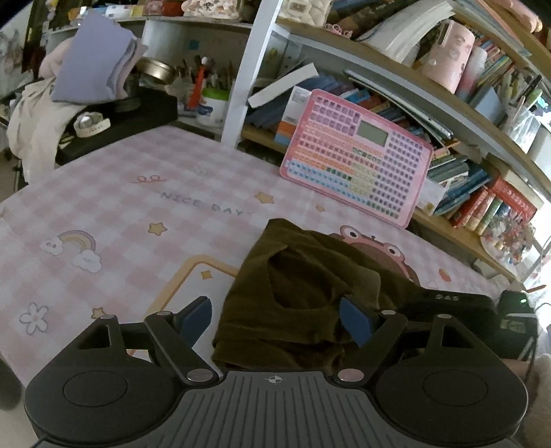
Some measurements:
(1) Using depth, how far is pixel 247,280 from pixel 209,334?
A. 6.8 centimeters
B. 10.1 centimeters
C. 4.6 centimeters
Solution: A. 6.8 centimeters
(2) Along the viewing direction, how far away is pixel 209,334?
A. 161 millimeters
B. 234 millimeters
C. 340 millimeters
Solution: B. 234 millimeters
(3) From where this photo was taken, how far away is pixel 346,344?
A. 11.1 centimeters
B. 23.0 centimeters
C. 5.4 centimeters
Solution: B. 23.0 centimeters
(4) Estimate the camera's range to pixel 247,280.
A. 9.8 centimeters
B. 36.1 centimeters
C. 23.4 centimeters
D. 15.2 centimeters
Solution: C. 23.4 centimeters
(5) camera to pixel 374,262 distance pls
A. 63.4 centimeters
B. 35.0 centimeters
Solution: B. 35.0 centimeters
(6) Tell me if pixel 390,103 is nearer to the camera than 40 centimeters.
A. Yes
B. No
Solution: B. No
